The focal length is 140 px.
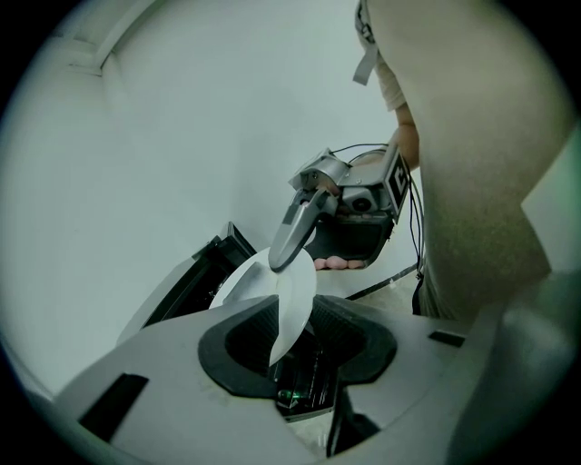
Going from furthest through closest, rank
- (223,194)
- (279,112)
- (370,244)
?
(223,194) > (279,112) > (370,244)

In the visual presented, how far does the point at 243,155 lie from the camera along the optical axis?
0.514 meters

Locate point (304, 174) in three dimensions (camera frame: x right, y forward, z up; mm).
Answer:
(15, 173, 76)

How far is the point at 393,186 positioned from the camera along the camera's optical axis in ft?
0.410

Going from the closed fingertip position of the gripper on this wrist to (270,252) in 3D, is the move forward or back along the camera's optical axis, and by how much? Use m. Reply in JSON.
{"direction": "forward", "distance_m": 0.042}

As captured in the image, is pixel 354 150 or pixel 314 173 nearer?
pixel 314 173

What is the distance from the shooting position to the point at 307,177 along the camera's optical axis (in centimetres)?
17.3

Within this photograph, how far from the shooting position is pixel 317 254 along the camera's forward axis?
0.567ft

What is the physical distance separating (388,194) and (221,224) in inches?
27.47

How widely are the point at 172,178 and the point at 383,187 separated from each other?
83.9cm

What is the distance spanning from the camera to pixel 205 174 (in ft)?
1.763

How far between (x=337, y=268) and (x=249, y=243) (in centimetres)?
56.9

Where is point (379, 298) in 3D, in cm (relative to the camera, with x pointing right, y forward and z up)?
(68.3, 91.5, -52.6)

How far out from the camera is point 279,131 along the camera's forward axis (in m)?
0.479

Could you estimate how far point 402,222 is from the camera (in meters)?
0.693

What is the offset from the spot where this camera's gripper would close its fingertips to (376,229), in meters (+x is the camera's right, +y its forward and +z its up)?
(0.086, 0.031, 0.056)

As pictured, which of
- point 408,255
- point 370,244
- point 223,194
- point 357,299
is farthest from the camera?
point 357,299

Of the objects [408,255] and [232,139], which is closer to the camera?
[232,139]

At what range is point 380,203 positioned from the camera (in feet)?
0.439

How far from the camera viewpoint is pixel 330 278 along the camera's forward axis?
2.929 ft

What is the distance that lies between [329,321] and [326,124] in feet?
2.099

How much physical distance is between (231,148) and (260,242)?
46.3cm

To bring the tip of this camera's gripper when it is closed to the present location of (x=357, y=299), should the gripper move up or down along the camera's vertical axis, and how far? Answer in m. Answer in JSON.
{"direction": "down", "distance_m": 0.496}

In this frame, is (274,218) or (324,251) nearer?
(324,251)

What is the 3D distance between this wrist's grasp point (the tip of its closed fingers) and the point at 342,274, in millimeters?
867

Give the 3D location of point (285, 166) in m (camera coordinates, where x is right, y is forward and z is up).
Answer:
(-0.033, 0.539, 0.273)

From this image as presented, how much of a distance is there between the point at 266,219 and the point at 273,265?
0.511m
